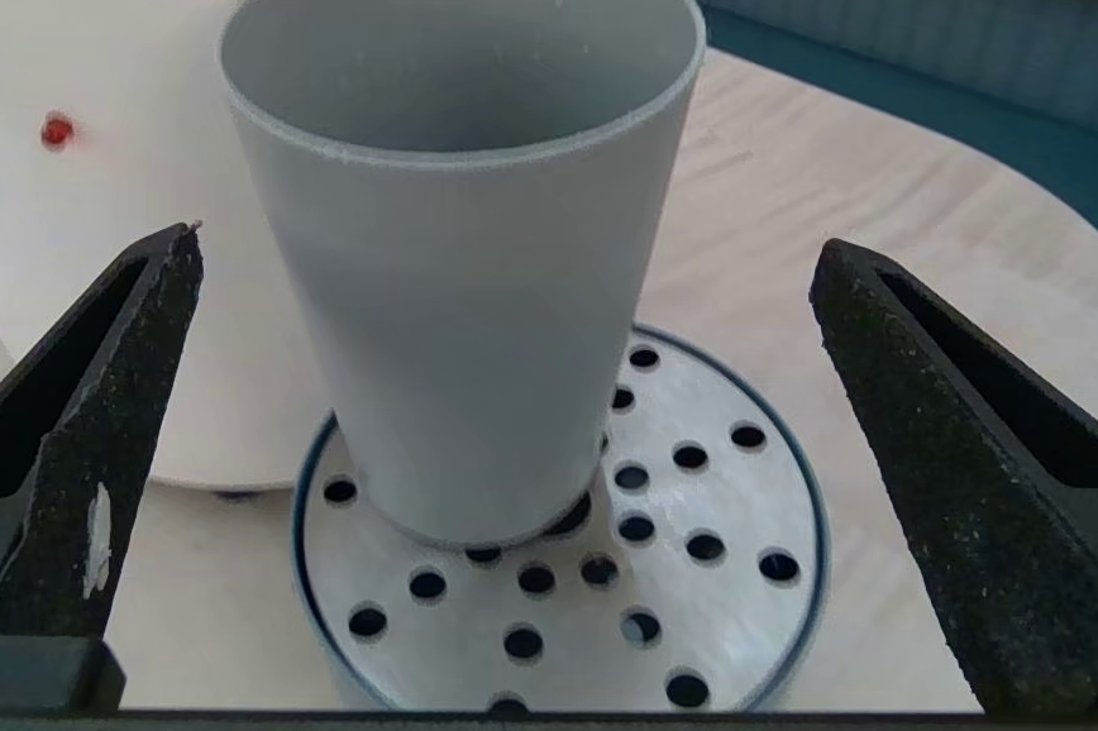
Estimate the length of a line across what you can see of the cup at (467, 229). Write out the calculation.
Actual size: about 6.6 cm
Opposite edges: (251, 173), (643, 275)
Size in pixels = sqrt((643 - 251)^2 + (275 - 173)^2) = 405 px
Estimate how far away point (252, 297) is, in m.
0.204
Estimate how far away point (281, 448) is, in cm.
23.9
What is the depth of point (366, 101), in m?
0.167
